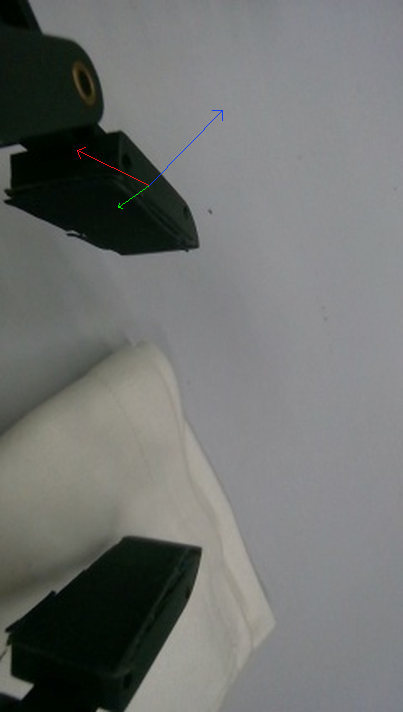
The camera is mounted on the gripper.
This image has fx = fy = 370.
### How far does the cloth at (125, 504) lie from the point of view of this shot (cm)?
The estimated depth of the cloth at (125, 504) from the camera is 10.4cm.

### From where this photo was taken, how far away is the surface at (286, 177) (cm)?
From where the picture was taken, the surface at (286, 177) is about 17.3cm away.

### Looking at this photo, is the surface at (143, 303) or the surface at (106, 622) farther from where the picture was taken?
Of the surface at (143, 303) and the surface at (106, 622), the one farther from the camera is the surface at (143, 303).

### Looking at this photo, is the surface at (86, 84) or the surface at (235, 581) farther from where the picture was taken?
Comparing the surface at (235, 581) and the surface at (86, 84), the more distant object is the surface at (235, 581).

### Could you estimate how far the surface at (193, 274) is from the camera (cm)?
In this image, the depth of the surface at (193, 274) is roughly 14.4cm.

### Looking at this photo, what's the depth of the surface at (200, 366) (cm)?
By my estimate, the surface at (200, 366) is 14.8cm from the camera.

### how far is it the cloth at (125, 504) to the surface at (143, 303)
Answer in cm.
Measured in 3D, the distance from the cloth at (125, 504) to the surface at (143, 303) is 6.8cm.

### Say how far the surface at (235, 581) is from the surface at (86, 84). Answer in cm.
The surface at (235, 581) and the surface at (86, 84) are 18.4cm apart.

